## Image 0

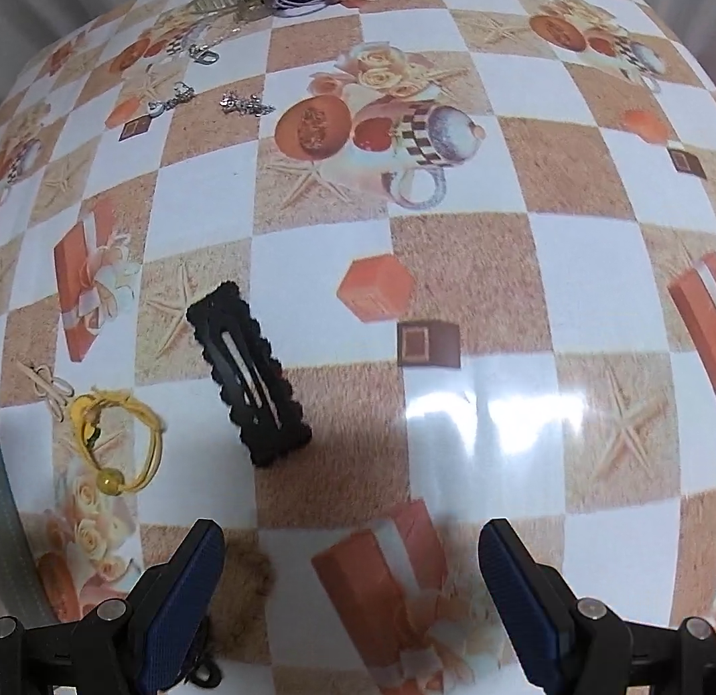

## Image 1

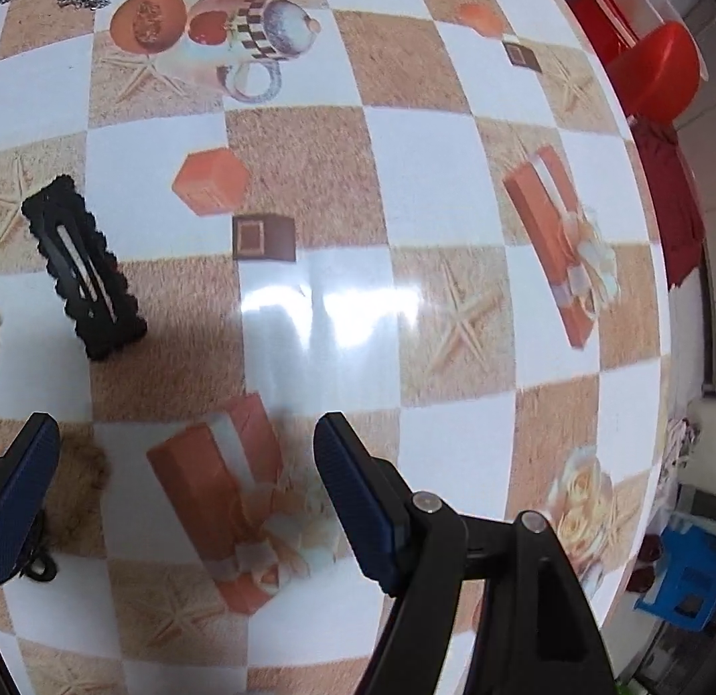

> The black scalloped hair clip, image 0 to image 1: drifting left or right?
left
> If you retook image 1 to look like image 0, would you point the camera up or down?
up
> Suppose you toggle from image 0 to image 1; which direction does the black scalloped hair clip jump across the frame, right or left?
left
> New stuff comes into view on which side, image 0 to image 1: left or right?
right
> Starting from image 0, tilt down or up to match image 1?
down
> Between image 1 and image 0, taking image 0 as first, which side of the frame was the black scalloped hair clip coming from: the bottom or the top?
the bottom
